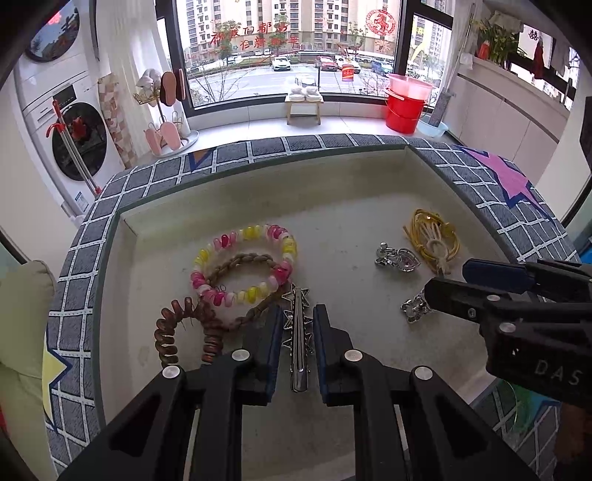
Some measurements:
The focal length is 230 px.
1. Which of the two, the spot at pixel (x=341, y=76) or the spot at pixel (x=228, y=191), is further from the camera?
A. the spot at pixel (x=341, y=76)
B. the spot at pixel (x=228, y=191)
A.
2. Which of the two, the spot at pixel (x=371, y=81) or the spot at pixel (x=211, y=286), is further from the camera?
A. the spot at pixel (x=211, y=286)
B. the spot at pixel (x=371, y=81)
B.
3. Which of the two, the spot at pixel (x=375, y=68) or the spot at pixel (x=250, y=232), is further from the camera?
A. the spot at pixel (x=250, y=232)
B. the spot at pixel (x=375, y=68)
B.
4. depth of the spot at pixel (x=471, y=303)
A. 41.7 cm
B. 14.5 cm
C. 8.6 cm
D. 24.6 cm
C.
